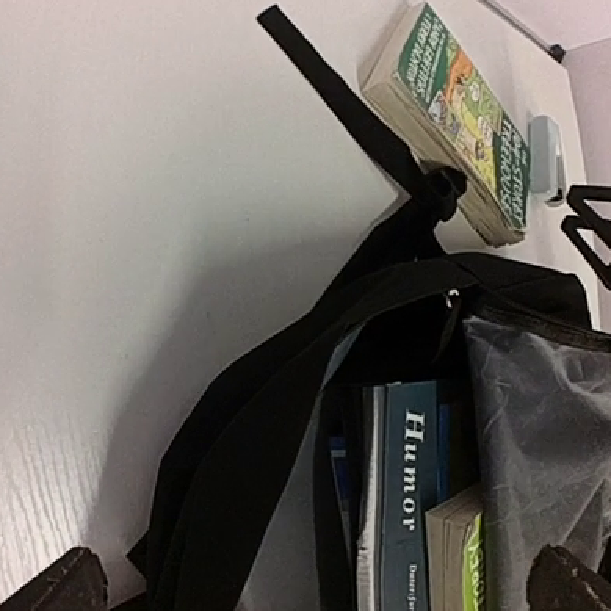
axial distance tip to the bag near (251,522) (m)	0.080
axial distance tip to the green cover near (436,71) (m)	0.386
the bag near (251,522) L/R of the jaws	left
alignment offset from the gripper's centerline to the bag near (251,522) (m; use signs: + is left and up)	[0.029, -0.074]
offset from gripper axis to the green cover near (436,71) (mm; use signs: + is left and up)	[-91, 90]
